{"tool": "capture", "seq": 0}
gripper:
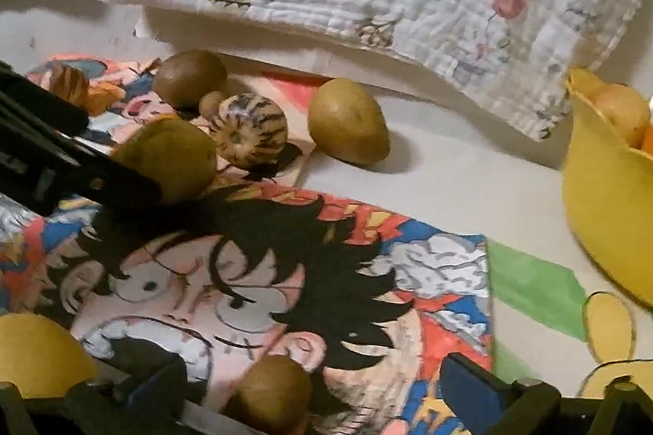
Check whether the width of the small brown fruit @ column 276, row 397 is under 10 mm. no
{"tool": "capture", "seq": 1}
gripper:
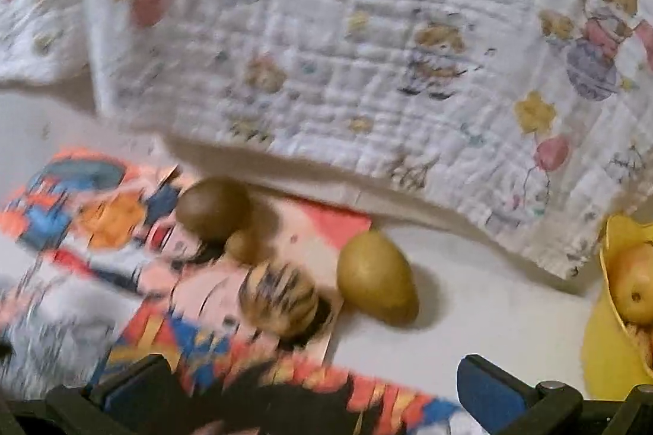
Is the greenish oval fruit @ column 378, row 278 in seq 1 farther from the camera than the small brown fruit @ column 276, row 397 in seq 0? yes
